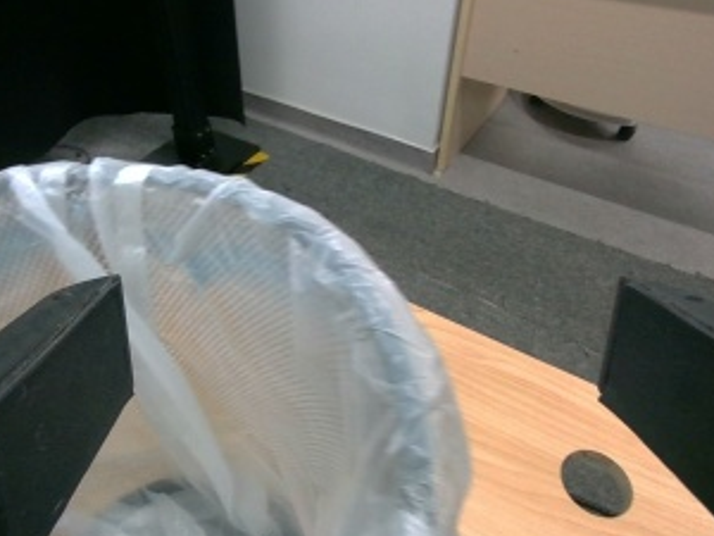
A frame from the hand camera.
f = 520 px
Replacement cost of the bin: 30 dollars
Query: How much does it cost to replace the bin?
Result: 30 dollars
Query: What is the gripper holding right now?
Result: The gripper isn't holding anything; its jaws are open.
Query: What's the distance between the translucent liner at [270, 334] and point [451, 196]?
Result: I'd say 143.1 centimetres.
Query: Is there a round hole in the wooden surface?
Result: Yes, there is.
Query: What's the camera's distance to point [541, 482]?
Result: Looks like 39.7 centimetres.
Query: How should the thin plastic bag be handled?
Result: Handle it gently so that the thin plastic doesn't tear or snag.
